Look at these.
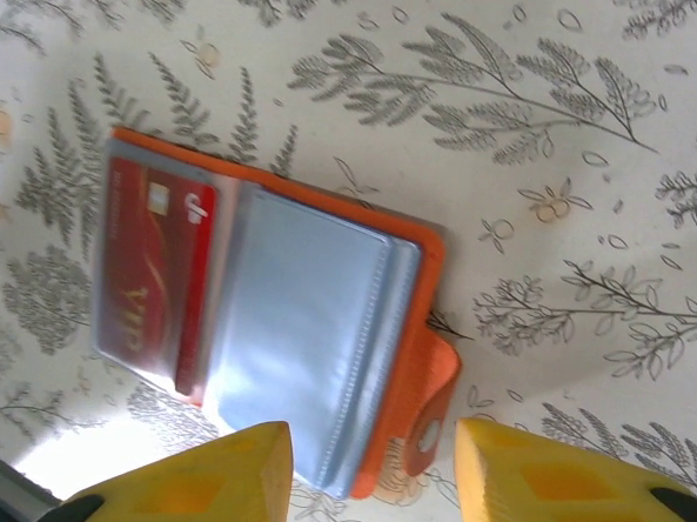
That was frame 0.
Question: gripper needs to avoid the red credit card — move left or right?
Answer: right

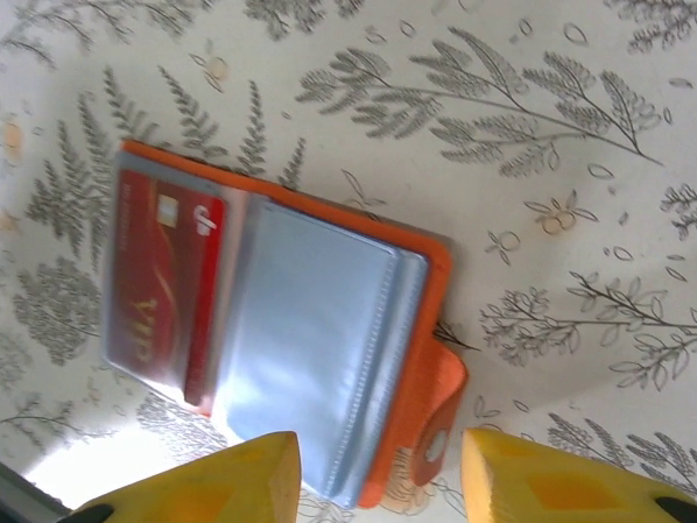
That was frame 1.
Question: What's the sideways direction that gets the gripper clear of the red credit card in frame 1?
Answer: right

